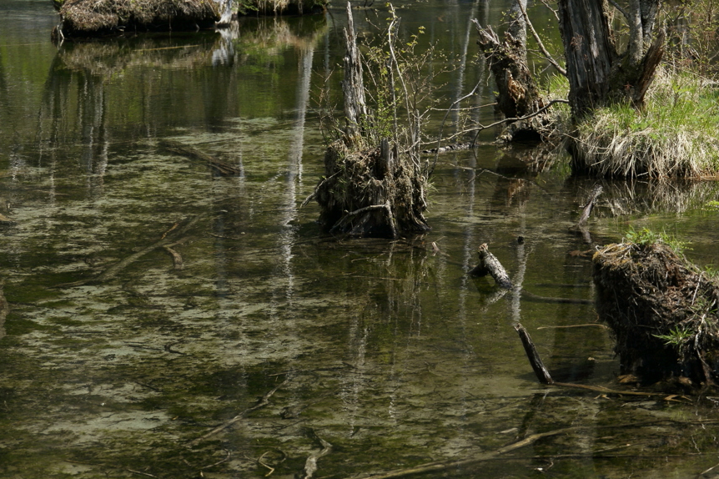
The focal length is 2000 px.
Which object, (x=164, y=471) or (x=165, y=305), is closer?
(x=164, y=471)

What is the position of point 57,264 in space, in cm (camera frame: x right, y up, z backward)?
(-233, -19, -1541)

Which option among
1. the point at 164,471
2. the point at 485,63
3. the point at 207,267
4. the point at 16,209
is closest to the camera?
the point at 164,471

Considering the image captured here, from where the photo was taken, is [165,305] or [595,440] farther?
[165,305]

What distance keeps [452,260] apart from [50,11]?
3902 cm

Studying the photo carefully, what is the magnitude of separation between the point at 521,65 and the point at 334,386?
13.4 metres

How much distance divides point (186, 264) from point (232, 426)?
546cm

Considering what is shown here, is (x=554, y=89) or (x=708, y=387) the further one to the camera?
(x=554, y=89)

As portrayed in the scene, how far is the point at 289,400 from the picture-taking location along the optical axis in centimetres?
1065

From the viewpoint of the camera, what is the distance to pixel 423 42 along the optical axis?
40173mm

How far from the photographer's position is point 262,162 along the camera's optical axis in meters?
22.3

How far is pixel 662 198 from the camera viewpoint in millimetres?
19365

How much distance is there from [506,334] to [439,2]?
43410mm

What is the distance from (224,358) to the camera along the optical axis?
1187 cm

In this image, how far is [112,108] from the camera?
28.5m

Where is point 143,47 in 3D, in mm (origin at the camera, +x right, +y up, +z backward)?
(-4541, 4049, -42009)

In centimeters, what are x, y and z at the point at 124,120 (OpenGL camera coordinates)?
(-319, 161, -2706)

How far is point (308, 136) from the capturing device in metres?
24.8

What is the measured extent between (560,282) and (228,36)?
32.0m

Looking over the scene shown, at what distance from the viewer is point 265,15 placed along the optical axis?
5285cm

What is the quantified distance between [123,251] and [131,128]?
1026 centimetres

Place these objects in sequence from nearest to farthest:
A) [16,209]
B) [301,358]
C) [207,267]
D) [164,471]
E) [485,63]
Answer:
[164,471] < [301,358] < [207,267] < [16,209] < [485,63]

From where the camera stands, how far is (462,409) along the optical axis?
10336 millimetres
